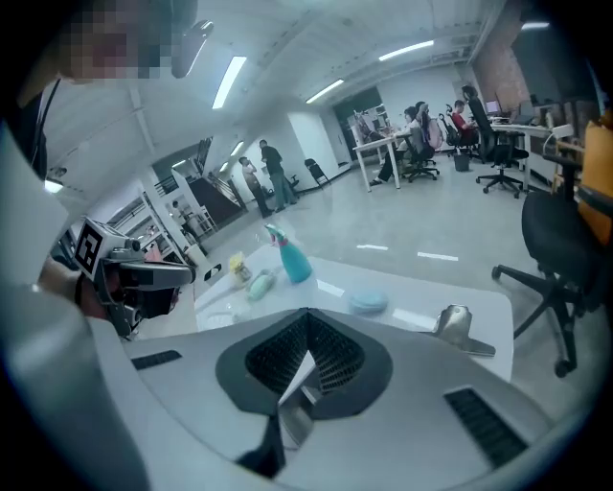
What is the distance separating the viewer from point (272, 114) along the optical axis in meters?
3.272

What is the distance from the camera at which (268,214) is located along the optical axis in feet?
12.197

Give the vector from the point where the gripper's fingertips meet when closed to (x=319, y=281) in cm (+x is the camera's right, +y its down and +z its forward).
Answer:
(3.7, 7.5, 32.4)

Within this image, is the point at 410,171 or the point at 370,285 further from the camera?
the point at 410,171

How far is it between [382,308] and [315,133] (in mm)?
4973

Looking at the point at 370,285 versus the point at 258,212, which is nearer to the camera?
the point at 370,285

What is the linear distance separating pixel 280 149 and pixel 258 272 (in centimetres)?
439.1

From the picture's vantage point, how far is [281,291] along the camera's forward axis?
458mm

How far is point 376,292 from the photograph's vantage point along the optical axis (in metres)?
0.320

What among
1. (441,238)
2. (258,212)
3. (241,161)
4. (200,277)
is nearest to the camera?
(441,238)

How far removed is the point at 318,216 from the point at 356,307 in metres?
1.967

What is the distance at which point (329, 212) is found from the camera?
2.155 m

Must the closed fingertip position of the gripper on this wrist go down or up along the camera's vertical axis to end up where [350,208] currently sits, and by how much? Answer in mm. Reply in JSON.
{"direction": "up", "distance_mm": 489}

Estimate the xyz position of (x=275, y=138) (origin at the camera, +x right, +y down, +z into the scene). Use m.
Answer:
(-1.010, -2.984, 3.722)

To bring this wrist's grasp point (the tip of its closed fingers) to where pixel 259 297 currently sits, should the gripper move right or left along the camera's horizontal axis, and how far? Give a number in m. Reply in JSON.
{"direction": "left", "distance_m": 0.165}

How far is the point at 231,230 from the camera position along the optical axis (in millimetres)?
3539

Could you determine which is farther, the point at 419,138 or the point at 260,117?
the point at 260,117

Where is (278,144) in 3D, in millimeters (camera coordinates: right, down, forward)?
(-930, -2829, 3808)

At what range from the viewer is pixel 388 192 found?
76.81 inches

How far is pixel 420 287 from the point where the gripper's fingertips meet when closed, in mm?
315

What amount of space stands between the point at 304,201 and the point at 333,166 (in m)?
2.211

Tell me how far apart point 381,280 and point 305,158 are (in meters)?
4.160

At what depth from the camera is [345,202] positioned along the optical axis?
7.397ft

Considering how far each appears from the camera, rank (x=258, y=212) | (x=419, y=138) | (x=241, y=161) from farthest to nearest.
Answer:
(x=258, y=212) > (x=241, y=161) > (x=419, y=138)

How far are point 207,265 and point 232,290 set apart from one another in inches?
97.49

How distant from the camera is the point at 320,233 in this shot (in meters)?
1.686

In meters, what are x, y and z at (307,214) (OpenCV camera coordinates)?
(-0.027, -0.437, 2.481)
